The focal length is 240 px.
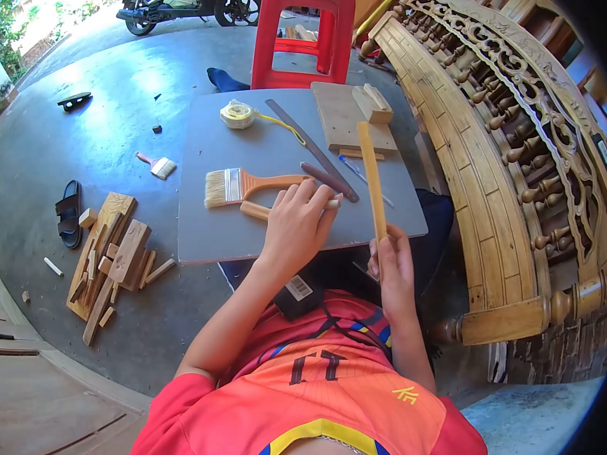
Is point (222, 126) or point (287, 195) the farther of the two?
point (222, 126)

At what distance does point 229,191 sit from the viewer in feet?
1.223

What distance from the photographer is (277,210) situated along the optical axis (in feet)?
1.079

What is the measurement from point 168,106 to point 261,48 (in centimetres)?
45.3

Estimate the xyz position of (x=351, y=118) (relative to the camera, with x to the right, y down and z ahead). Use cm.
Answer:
(11.2, -24.0, 47.5)

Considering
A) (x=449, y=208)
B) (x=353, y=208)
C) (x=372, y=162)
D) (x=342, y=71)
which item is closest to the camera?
(x=372, y=162)

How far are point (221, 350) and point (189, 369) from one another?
2.59 inches

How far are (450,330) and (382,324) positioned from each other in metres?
0.249

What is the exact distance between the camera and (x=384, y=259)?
306mm

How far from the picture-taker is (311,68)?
97.2cm

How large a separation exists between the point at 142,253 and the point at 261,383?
0.442 metres

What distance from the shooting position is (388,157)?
1.534 feet

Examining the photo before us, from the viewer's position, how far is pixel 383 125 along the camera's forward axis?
1.573 ft

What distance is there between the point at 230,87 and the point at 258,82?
0.431 feet

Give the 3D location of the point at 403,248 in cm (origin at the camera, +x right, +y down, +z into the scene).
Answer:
(15.2, 3.2, 33.3)

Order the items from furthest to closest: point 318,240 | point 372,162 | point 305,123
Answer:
point 305,123
point 318,240
point 372,162

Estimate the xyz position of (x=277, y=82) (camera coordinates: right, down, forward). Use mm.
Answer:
(-77, -490, 685)

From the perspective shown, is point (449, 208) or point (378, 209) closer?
point (378, 209)

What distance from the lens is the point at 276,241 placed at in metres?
0.319

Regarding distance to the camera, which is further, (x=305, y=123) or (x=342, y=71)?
(x=342, y=71)

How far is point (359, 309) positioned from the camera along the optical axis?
0.390 metres

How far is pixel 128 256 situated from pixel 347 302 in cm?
51.3

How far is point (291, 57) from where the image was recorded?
99.7 cm
